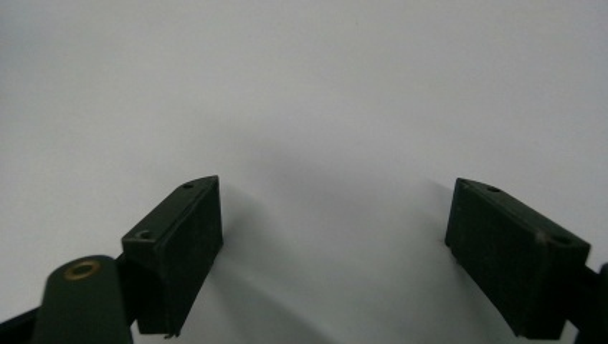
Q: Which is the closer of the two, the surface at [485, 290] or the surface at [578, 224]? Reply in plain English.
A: It's the surface at [485, 290].
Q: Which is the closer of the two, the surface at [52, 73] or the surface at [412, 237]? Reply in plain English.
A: It's the surface at [412, 237].
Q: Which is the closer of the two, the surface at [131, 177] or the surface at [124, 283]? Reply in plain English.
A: It's the surface at [124, 283].
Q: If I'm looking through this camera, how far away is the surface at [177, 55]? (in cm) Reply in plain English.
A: Estimated at 14.8 centimeters.
